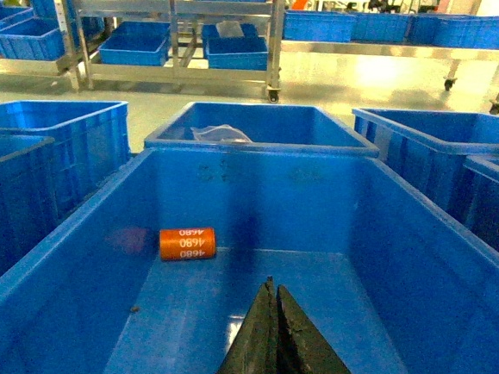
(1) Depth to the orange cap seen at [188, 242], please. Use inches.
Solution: About 19.5 in from the camera.
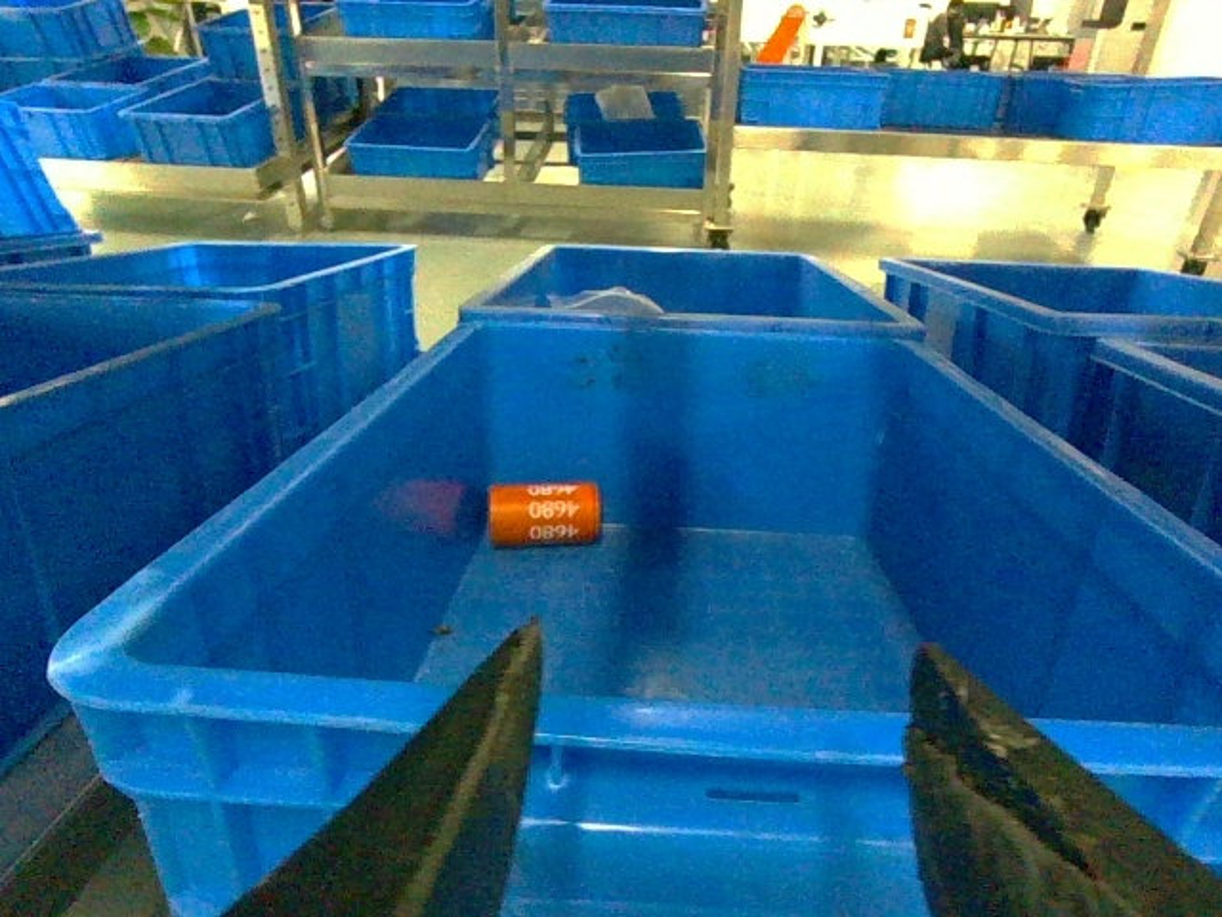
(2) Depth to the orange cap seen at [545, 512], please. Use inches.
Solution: About 21.6 in from the camera.
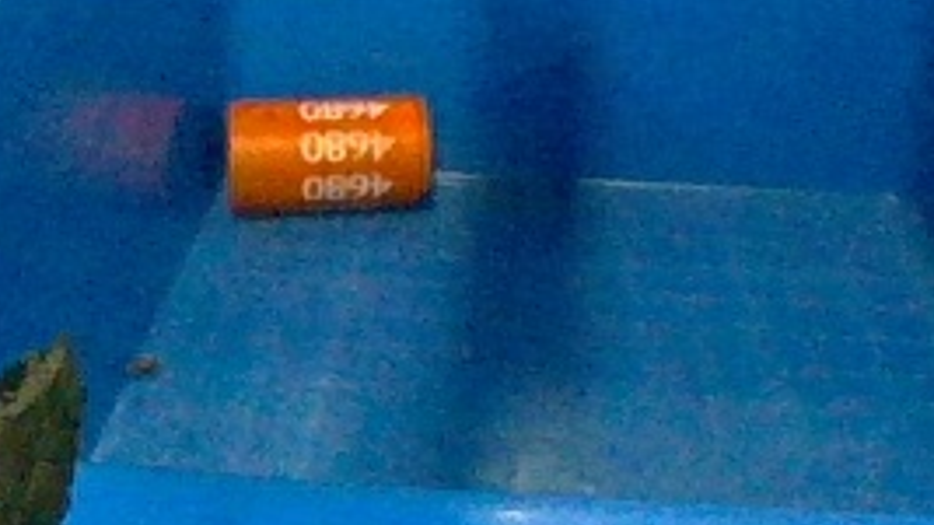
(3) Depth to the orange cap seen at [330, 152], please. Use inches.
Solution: About 21.7 in from the camera.
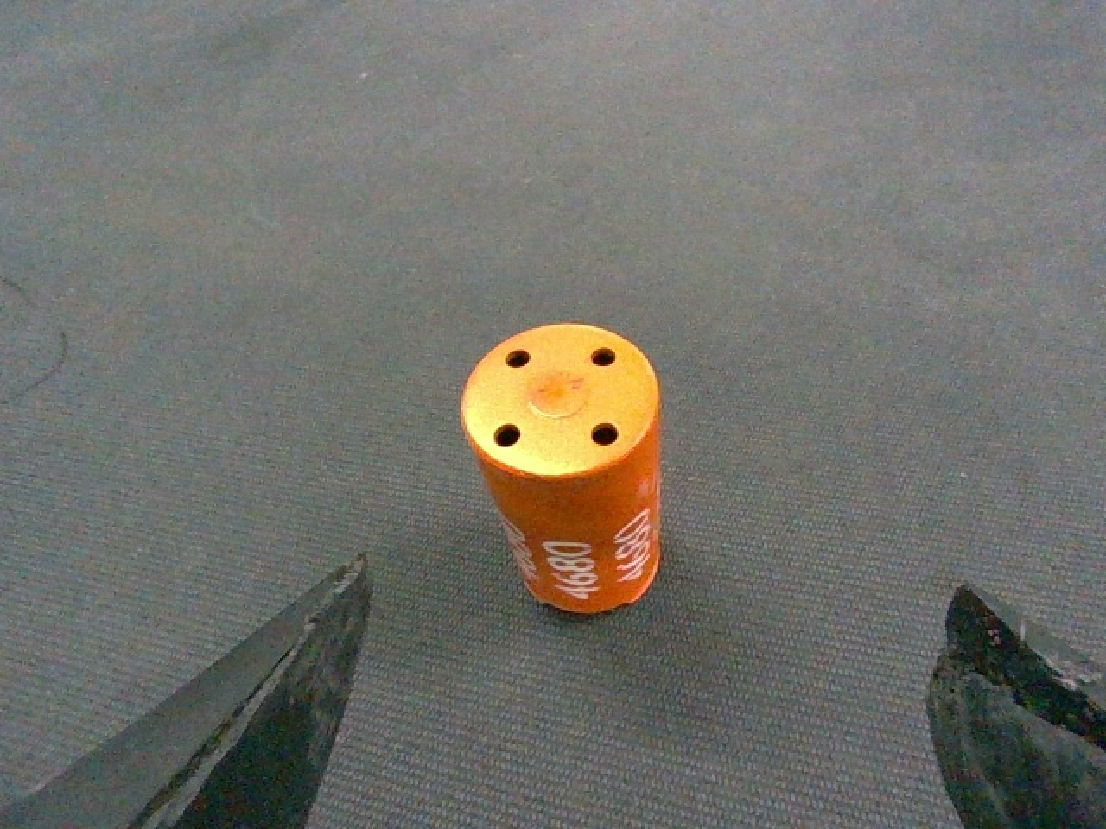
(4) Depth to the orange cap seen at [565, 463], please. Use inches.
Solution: About 5.9 in from the camera.
